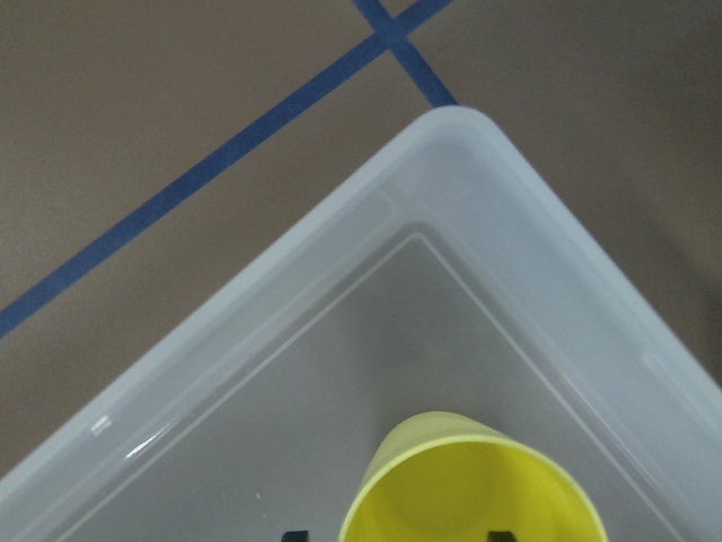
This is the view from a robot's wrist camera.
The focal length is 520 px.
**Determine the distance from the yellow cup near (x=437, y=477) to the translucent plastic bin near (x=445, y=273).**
Roughly 8.6 centimeters

